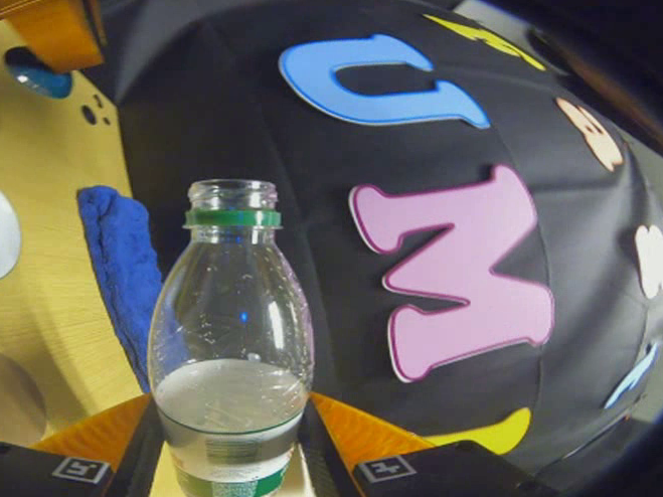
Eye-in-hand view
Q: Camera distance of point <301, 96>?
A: 19.5 inches
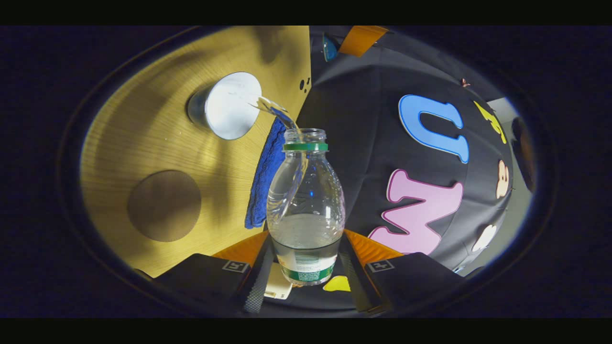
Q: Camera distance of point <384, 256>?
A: 3.2 inches
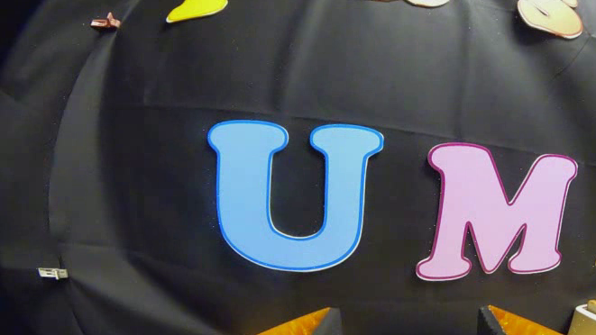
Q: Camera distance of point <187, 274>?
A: 23.9 inches
